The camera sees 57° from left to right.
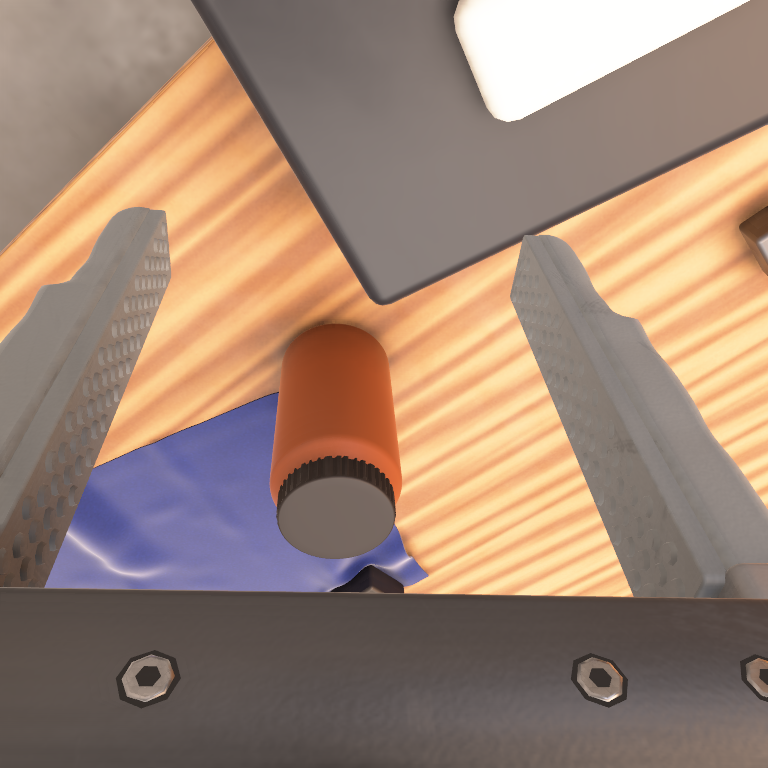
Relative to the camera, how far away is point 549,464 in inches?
19.57

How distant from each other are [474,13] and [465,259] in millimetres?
94

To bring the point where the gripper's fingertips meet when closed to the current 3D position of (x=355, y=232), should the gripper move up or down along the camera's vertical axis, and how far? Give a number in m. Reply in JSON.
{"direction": "up", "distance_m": 0.030}

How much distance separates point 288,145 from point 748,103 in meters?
0.171

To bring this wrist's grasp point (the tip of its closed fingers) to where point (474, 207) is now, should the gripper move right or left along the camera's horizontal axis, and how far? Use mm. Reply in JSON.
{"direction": "right", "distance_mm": 44}

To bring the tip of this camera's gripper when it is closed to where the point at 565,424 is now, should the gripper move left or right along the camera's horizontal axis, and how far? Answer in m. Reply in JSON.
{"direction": "right", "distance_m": 0.043}

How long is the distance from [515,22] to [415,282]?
10.5 centimetres

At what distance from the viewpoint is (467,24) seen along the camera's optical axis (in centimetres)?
22.6

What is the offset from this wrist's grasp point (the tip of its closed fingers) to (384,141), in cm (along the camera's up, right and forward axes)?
(5.9, 0.9, 9.5)

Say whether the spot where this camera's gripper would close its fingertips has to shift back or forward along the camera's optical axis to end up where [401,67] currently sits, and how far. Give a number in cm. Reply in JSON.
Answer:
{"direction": "forward", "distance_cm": 8.1}

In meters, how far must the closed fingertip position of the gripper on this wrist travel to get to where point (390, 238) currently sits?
0.122

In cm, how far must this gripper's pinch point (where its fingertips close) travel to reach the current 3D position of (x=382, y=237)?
12.1

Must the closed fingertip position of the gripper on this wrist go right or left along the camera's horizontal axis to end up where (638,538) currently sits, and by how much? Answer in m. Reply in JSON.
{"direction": "right", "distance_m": 0.045}

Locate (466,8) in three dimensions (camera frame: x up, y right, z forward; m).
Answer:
(0.120, 0.026, 0.224)

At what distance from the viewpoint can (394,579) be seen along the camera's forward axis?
1.820 feet

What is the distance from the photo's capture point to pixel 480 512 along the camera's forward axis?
0.521m

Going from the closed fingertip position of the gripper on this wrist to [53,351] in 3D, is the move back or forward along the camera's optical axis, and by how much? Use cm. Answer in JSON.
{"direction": "back", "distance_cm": 5.9}

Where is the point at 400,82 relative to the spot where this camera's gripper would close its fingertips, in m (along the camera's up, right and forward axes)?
(0.076, 0.015, 0.083)

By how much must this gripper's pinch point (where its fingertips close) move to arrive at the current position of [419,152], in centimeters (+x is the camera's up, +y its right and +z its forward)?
(5.6, 2.2, 9.8)

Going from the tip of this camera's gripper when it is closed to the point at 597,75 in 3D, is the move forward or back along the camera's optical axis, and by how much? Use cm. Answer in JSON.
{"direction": "forward", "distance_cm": 7.2}
